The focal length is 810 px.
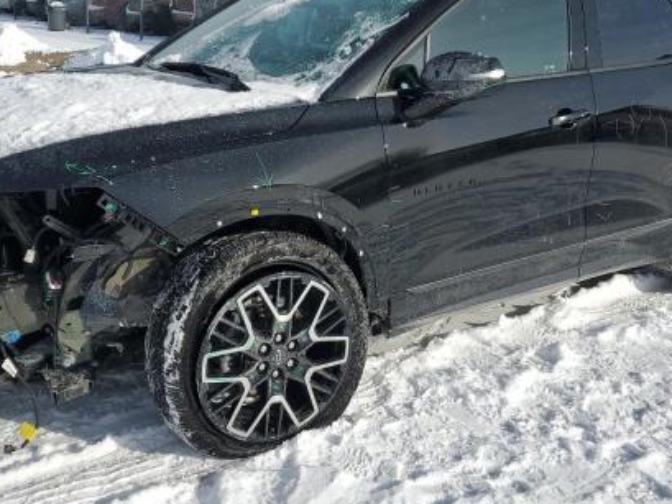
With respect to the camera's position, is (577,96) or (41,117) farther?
(577,96)

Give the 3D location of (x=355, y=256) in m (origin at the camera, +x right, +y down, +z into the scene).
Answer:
(0.08, 0.02, 3.24)

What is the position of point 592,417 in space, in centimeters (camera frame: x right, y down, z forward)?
(105, 68, 338)

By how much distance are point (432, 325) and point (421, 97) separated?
145 centimetres

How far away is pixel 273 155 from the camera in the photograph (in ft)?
9.59

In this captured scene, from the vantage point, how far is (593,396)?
3.55 m

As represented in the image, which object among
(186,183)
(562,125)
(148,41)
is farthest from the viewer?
(148,41)

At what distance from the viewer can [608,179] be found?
3949 millimetres

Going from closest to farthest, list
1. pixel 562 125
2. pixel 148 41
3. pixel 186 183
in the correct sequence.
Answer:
pixel 186 183 → pixel 562 125 → pixel 148 41

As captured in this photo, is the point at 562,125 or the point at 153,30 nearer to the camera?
the point at 562,125

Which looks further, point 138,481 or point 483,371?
point 483,371

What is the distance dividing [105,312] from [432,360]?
1.64m

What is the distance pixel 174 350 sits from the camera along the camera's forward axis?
2.80 meters

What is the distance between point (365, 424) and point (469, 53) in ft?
5.07

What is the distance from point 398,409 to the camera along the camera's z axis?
3410 mm

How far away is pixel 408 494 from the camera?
2.83 m

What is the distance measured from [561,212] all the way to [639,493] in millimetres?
1388

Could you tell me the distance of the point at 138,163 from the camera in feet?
8.91

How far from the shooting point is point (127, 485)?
2.91 metres

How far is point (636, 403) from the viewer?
3503 millimetres

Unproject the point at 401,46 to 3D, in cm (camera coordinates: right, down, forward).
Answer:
(27, -83, 327)

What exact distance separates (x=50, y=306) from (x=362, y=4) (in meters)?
1.88

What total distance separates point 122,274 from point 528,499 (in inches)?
63.4
